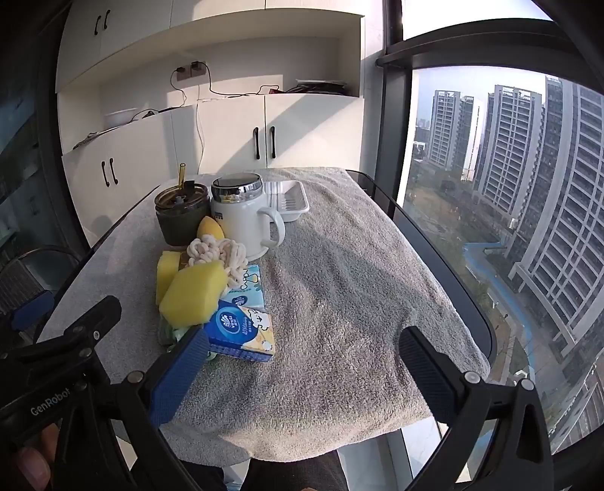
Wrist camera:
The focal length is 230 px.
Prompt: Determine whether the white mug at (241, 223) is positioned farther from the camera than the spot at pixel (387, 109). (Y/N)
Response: N

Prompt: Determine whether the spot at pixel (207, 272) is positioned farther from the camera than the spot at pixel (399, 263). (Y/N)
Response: N

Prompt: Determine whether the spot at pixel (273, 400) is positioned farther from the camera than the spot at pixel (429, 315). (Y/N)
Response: N

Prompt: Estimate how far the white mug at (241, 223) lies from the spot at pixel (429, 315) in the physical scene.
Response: Around 28.6 cm.

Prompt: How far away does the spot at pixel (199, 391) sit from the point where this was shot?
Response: It's roughly 18.8 cm from the lens.

